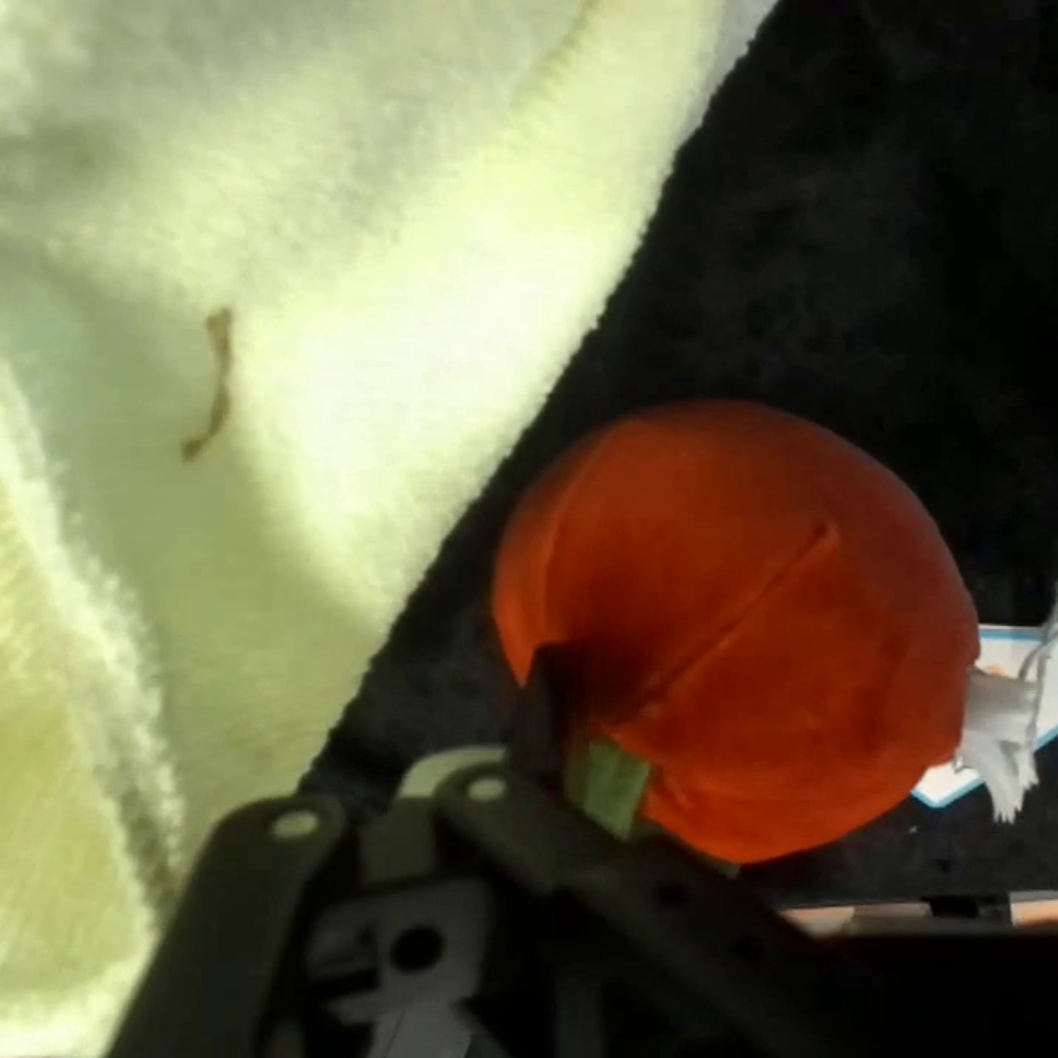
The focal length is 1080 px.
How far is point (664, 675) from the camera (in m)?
0.155
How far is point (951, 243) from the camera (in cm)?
18.6
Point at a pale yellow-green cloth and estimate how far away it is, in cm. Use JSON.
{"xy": [437, 324], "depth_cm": 13.2}
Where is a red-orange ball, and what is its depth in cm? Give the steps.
Position in the image: (745, 617)
Edges: (621, 420), (852, 830)
Size in pixels = √((852 - 621)² + (830 - 420)²) = 471 px
Physical size ≈ 7.4 cm
Depth = focal length · physical size / size in pixels = 1080 · 7.4 / 471 = 17.0 cm
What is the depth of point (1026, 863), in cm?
25.2
